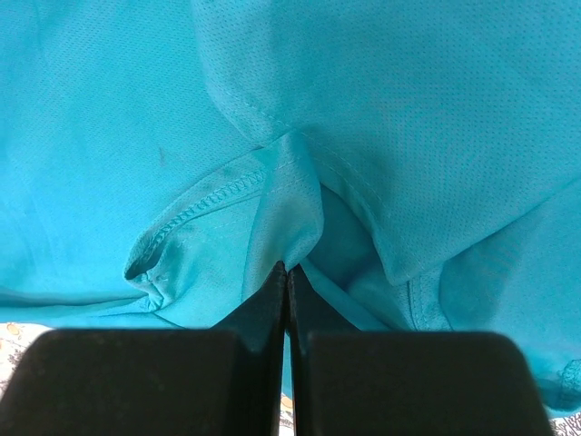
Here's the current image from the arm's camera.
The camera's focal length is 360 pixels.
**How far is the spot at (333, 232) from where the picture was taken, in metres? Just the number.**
0.156

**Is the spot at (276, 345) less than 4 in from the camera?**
Yes.

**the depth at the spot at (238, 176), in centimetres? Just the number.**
16.5

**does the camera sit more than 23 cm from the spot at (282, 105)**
No.

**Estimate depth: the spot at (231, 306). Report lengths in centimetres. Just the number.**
20.0

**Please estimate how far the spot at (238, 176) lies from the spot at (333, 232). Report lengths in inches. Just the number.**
2.0

